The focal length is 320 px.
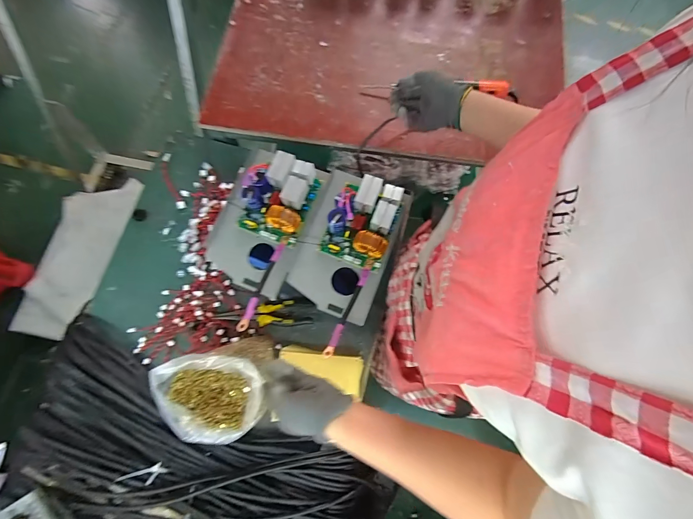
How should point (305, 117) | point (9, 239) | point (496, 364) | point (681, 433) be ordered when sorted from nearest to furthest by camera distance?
point (681, 433) → point (496, 364) → point (305, 117) → point (9, 239)

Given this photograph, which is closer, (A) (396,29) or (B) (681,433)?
(B) (681,433)

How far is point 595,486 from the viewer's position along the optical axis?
156mm

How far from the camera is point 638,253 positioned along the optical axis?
0.571 feet

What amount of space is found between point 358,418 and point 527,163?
327mm

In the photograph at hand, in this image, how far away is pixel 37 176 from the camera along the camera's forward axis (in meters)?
1.60

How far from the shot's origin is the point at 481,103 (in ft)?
1.62

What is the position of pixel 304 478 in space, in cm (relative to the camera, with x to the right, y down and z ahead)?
(-7.4, 38.5, 56.9)

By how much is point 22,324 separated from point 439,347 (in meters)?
1.61

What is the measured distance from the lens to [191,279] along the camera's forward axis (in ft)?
2.25

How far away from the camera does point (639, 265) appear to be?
170 millimetres

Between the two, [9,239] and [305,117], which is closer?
[305,117]

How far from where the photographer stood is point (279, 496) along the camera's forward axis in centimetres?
56.4

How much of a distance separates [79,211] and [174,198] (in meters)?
0.93

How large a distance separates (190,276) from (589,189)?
68.6 centimetres

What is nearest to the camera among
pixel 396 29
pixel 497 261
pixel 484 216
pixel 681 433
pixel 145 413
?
pixel 681 433

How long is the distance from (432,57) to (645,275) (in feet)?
2.55

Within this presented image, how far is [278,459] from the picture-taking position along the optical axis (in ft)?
1.89

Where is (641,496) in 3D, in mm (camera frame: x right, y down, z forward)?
(129, 104, 142)

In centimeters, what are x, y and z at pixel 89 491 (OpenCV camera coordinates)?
(-44.6, 40.3, 56.1)

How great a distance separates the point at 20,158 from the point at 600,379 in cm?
227.0

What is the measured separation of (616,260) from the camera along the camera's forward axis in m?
0.18

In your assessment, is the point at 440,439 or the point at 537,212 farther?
the point at 440,439
